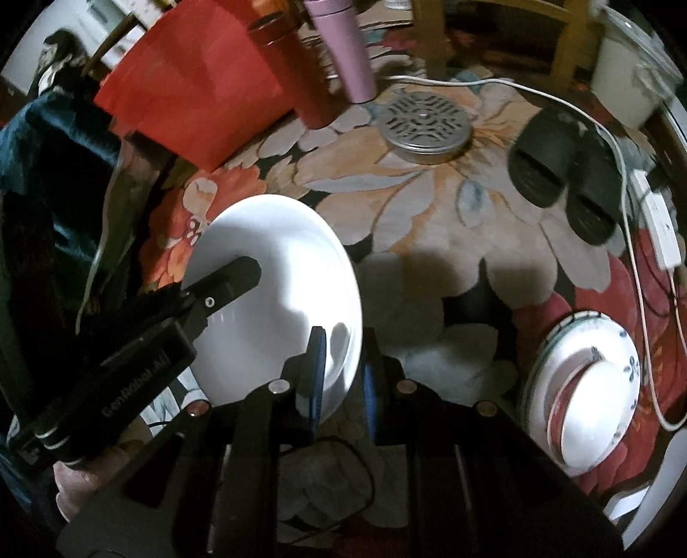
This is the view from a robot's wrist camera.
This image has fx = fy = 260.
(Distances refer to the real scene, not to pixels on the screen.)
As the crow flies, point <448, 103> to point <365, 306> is 33.2 centimetres.
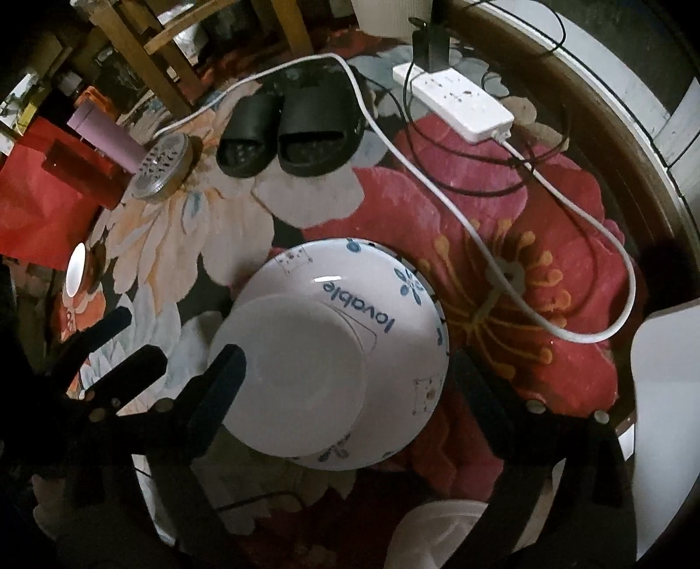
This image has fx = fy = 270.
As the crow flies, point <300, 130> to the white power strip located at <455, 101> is 20.7 centimetres.
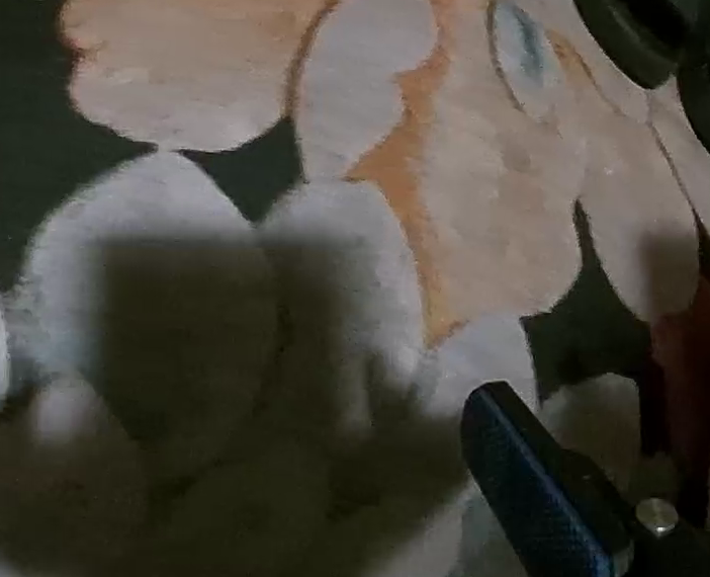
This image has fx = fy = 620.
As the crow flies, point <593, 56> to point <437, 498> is 25.8 centimetres.
